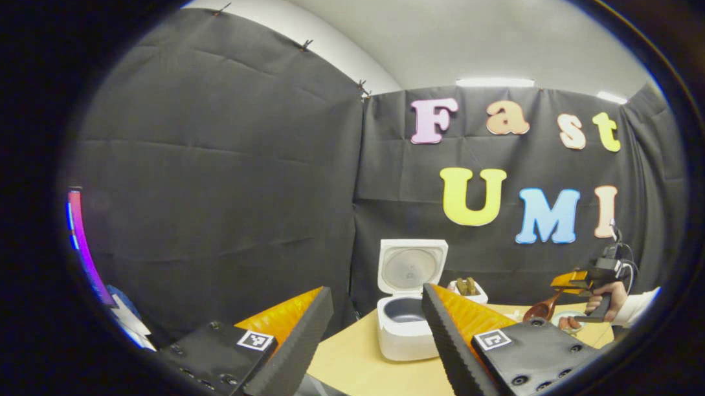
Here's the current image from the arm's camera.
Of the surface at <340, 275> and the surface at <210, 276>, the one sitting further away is the surface at <340, 275>.
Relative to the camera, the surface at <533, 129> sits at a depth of 75.6 centimetres.
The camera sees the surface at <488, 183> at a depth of 91.5 centimetres.
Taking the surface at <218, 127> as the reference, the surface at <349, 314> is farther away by 61.9 centimetres.
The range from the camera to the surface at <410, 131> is 123.1 centimetres.
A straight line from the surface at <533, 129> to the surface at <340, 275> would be 154.4 centimetres long.
